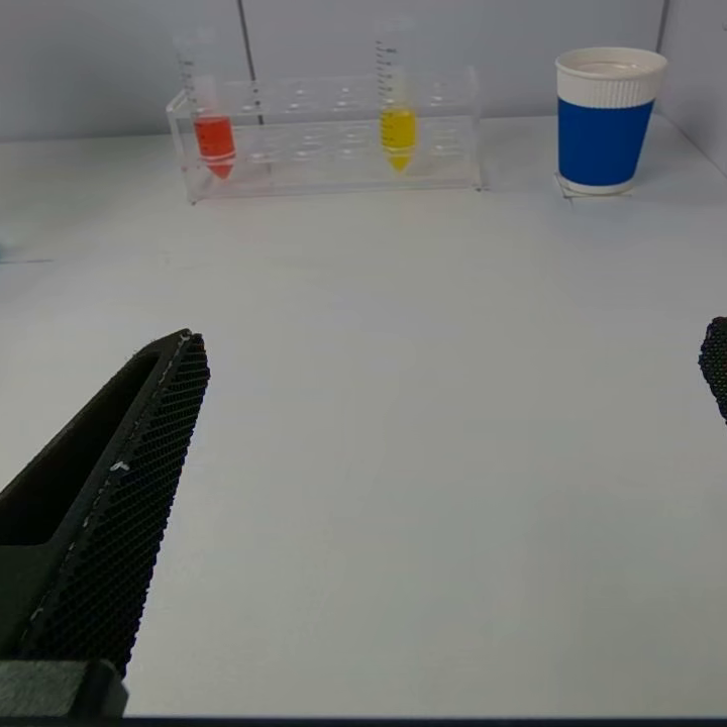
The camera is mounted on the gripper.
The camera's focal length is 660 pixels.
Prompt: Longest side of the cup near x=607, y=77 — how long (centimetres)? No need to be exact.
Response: about 11 centimetres

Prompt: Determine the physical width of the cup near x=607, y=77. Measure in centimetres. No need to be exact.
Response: about 6 centimetres

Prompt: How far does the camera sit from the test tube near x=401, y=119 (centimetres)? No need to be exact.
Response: about 50 centimetres

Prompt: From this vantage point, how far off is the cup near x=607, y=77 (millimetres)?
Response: about 439 millimetres

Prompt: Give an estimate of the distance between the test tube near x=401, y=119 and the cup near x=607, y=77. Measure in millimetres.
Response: about 151 millimetres

